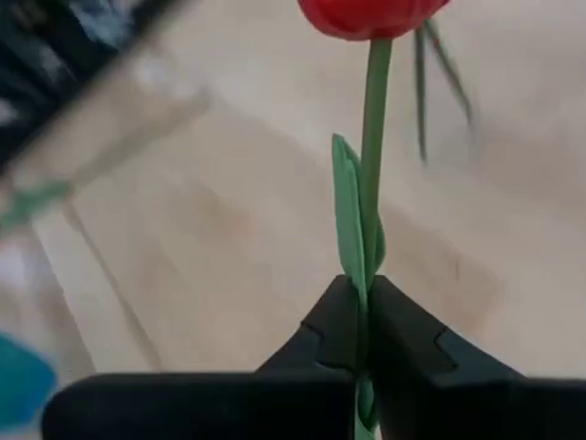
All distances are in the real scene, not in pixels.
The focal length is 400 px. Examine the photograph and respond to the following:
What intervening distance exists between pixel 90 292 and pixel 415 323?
1.135ft

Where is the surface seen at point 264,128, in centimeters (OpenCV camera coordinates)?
(-2.5, -8.1, 35.7)

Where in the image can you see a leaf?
(349, 220)

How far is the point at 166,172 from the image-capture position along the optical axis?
0.388 meters

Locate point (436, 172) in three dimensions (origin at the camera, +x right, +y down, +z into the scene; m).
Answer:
(0.096, -0.032, 0.258)

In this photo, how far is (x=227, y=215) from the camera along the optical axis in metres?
0.326

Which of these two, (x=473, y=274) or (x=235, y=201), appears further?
(x=235, y=201)

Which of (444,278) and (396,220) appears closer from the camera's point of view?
(444,278)

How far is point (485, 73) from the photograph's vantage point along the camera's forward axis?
27.8cm

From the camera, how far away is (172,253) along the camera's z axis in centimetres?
33.3

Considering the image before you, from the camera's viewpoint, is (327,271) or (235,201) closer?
(327,271)

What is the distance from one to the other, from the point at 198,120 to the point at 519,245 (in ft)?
1.038

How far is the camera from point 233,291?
0.288 m

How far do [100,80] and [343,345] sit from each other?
58.4 centimetres

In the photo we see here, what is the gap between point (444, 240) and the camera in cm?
23.4

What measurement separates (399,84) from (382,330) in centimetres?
27.3

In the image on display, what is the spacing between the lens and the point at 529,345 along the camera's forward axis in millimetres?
189

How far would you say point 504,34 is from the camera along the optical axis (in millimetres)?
286
